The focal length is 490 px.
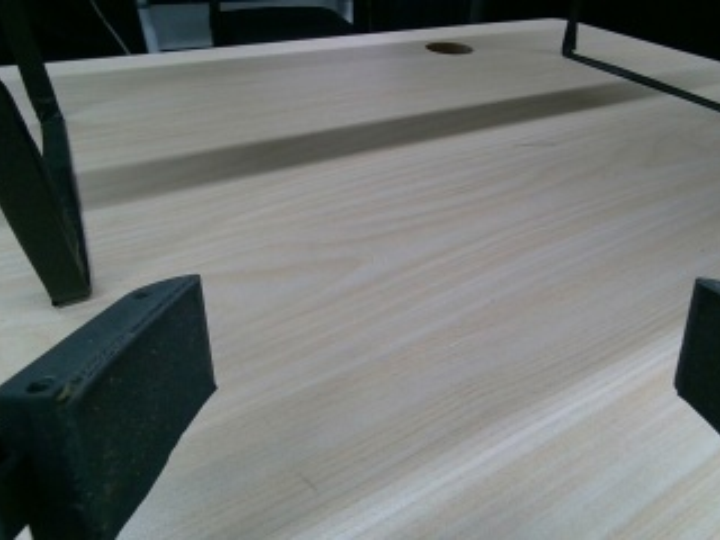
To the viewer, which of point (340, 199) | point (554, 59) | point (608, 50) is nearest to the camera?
point (340, 199)

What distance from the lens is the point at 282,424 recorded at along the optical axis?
0.148 m

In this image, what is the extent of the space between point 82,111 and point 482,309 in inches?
12.06

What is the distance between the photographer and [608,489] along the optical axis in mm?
129

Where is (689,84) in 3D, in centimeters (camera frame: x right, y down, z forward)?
(30.2, -17.0, 42.2)

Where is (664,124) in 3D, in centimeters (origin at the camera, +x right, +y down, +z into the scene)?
(22.5, -10.7, 34.2)

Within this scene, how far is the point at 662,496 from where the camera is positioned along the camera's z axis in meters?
0.127

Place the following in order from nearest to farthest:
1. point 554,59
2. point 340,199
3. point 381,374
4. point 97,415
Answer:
point 97,415 < point 381,374 < point 340,199 < point 554,59

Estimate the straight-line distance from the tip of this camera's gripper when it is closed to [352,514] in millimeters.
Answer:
61

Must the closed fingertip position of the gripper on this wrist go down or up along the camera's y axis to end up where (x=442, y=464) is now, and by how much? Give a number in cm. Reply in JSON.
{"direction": "down", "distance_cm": 4.8}

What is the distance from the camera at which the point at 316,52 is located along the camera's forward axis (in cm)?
47.1

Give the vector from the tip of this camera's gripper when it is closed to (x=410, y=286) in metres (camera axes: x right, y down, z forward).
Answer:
(0.002, -0.001, 0.085)

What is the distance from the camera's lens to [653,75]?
17.34 inches

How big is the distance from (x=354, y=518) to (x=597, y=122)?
32.7 centimetres

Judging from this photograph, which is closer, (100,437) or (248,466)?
(100,437)

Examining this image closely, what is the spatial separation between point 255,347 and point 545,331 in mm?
105

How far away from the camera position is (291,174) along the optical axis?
27.4 cm

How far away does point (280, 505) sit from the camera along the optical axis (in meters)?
0.129

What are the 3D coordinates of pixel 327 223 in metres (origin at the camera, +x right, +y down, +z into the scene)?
(-0.015, -0.022, 0.235)

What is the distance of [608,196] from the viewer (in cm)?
25.6

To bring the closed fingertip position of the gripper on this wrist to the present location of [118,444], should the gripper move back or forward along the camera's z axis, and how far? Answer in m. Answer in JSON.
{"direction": "back", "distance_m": 0.046}

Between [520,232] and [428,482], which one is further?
[520,232]

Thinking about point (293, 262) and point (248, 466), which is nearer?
point (248, 466)

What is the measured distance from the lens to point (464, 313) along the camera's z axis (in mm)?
185

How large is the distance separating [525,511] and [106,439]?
106 mm

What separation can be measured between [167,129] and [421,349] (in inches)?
9.37

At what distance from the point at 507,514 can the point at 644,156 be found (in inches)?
10.36
